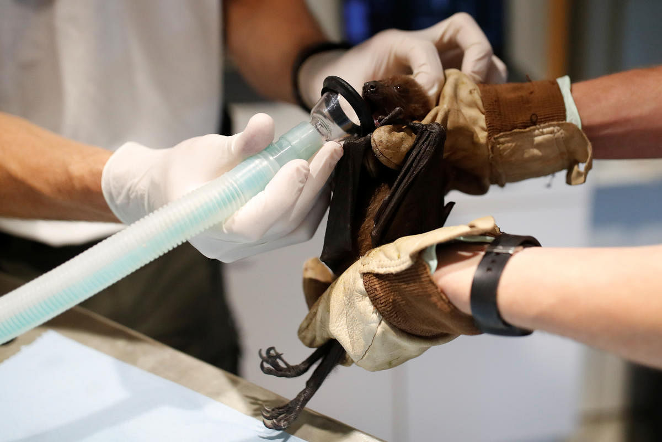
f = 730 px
[INFO] gripper opening for the bat @ (x=370, y=213): 0.08 m
[INFO] measured depth of the glove cuff @ (x=534, y=132): 0.59 m
[INFO] the bat @ (x=370, y=213) to the white latex glove @ (x=211, y=159) dist: 0.13 m
[INFO] object width the white latex glove @ (x=211, y=159): 0.12 m
[INFO] the bat @ (x=370, y=213) actual length: 0.28 m
[INFO] the glove cuff @ (x=534, y=132) width (real): 0.11 m
[INFO] depth at the bat @ (x=370, y=213): 0.55 m
[INFO] distance from the glove cuff @ (x=534, y=132) to the brown and cream glove @ (x=501, y=132): 0.03 m
